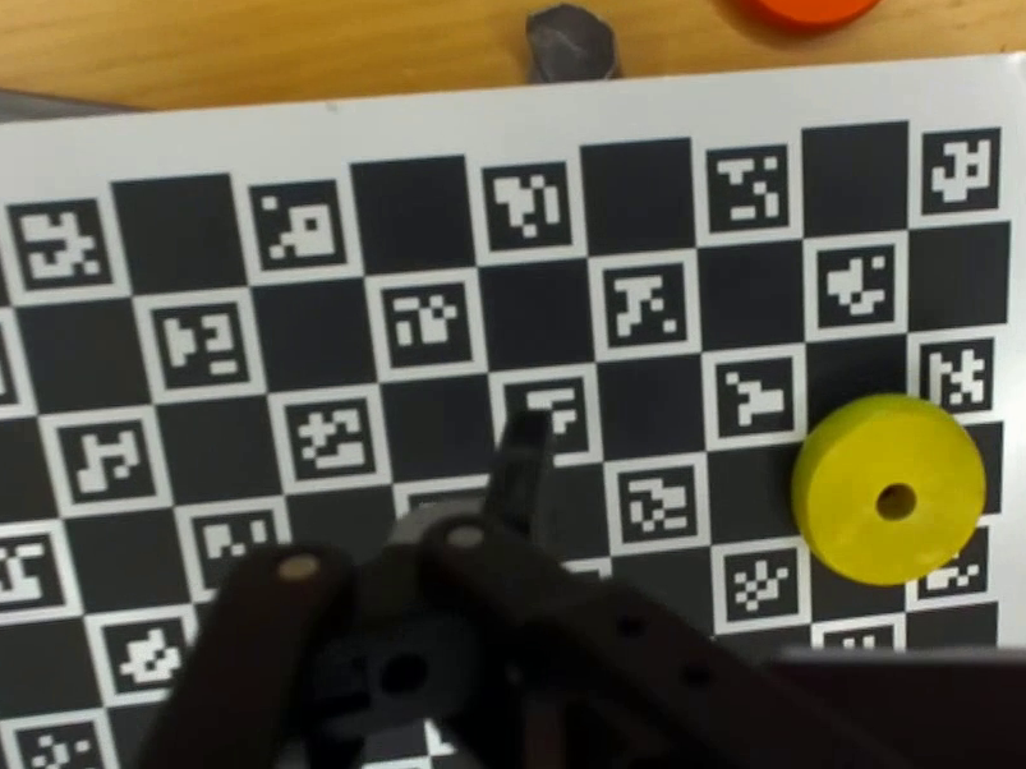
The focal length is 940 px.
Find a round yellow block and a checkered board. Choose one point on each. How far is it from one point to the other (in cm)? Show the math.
Round yellow block: at (891, 470), depth ~ 17.5 cm
Checkered board: at (193, 326), depth ~ 16.6 cm
Gap in the image plane ~ 12.9 cm
Depth gap = 17.5 - 16.6 = 0.9 cm
Straight-line distance = sqrt(gap in the image plane**2 + depth gap**2) = sqrt(12.9**2 + 0.9**2) = 12.9 cm
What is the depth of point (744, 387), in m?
0.179
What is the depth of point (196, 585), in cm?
17.8
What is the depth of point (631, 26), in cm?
18.2
